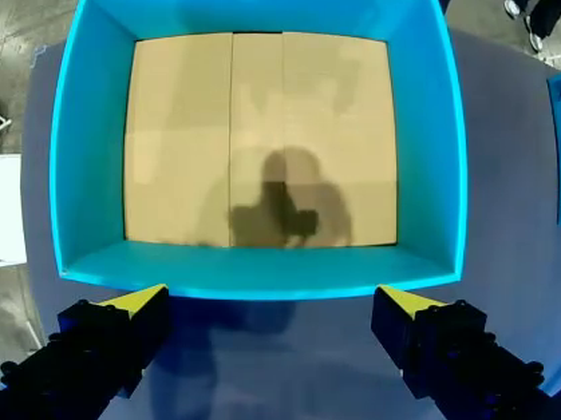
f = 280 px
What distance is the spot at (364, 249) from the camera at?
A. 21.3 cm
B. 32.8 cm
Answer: B. 32.8 cm
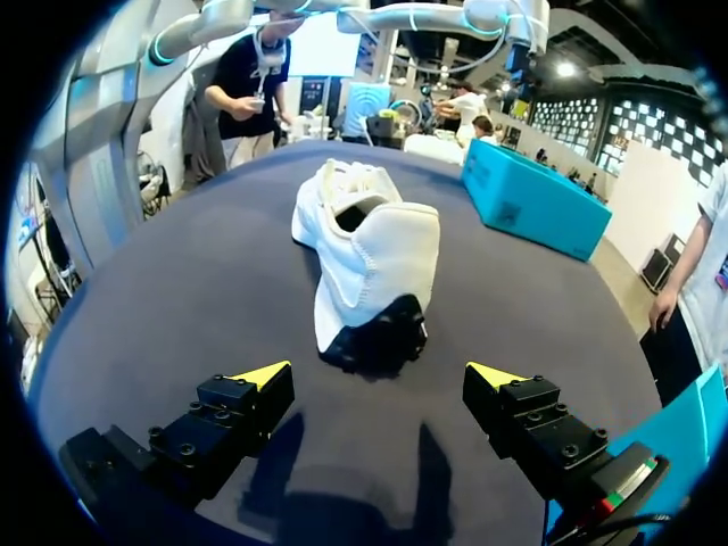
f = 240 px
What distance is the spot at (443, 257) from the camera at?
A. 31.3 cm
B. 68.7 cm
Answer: A. 31.3 cm
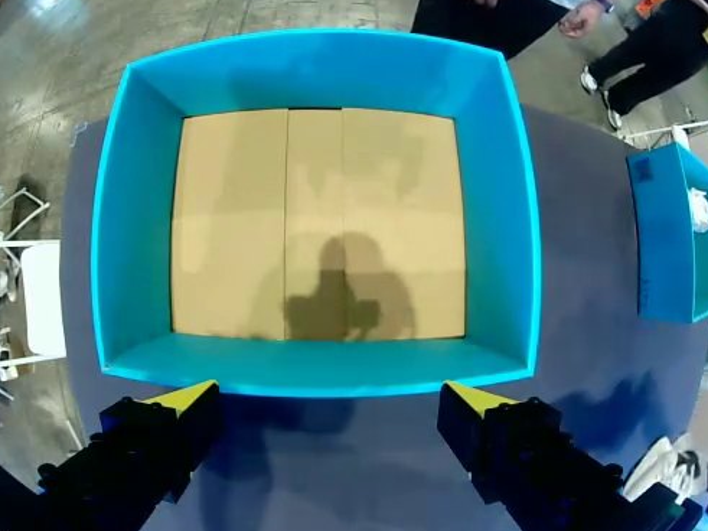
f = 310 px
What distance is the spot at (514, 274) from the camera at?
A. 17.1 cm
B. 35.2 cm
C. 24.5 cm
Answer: C. 24.5 cm
